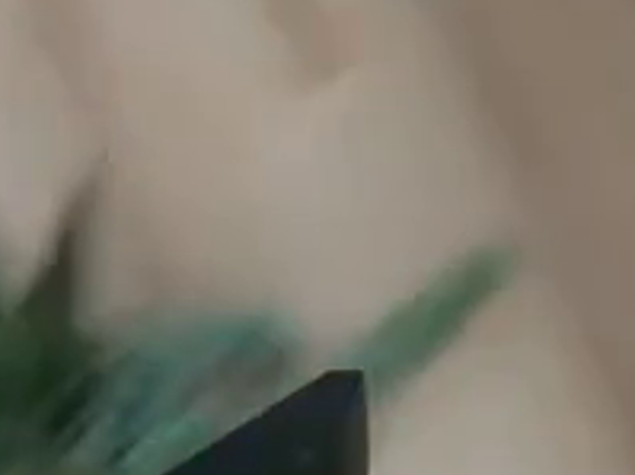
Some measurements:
Input: Tell me the distance from the camera to point (358,221).
A: 16 cm B: 76 cm C: 35 cm
Output: C
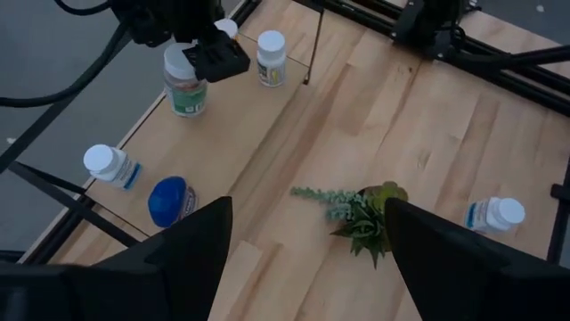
Input: Tell me the distance from the camera to point (375,37).
A: 143 cm B: 65 cm
Output: B
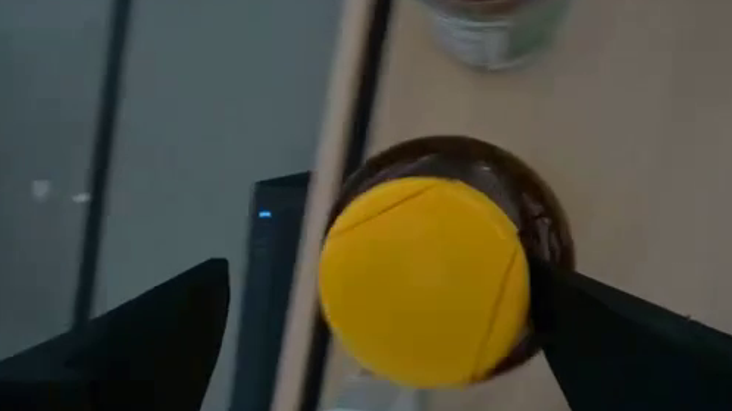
Input: Tell me the distance from the camera to point (287,162).
A: 115 cm B: 33 cm C: 61 cm
Output: A
